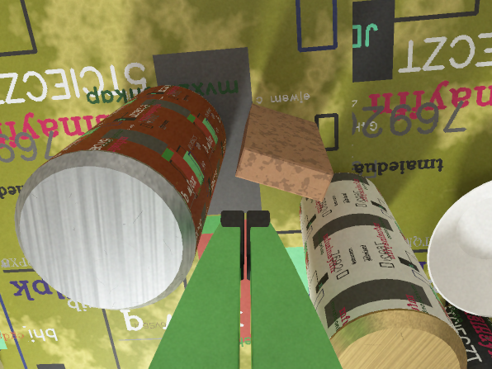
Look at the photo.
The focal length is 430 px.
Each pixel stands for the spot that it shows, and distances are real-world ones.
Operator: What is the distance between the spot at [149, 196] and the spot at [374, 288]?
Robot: 89 millimeters
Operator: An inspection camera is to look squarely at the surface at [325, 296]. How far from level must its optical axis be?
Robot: 0 deg
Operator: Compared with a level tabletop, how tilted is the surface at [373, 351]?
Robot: 0 deg
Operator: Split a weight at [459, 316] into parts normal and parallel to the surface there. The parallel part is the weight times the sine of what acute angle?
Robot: 90 deg
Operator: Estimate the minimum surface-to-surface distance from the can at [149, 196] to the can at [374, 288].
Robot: 55 millimeters
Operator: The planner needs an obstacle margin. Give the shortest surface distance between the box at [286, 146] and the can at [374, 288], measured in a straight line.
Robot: 22 millimeters
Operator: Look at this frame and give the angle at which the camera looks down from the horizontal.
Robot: 66 deg
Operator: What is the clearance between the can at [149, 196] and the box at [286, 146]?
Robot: 12 millimeters
